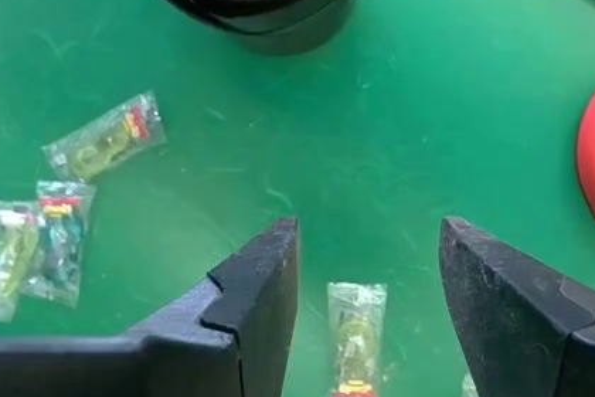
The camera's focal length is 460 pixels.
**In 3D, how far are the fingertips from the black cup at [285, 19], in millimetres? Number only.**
151

